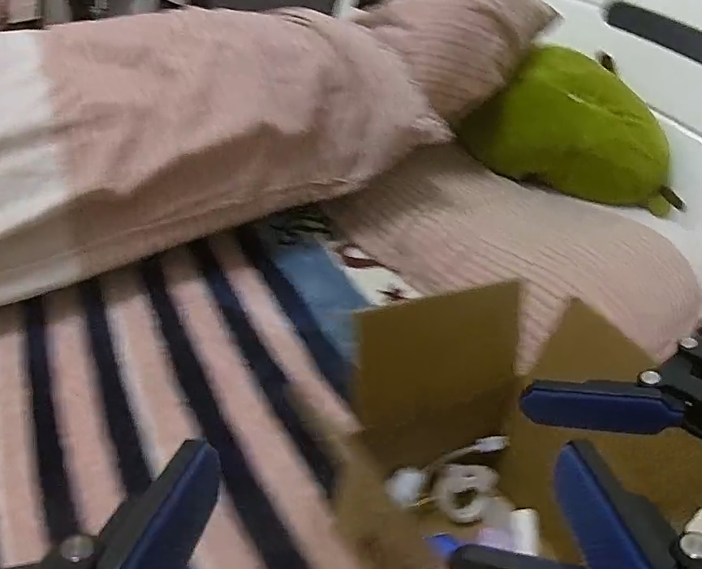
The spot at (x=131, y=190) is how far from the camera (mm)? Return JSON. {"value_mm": 451}
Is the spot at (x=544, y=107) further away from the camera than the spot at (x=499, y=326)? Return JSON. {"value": true}
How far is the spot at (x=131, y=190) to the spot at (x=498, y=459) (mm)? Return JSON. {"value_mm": 412}
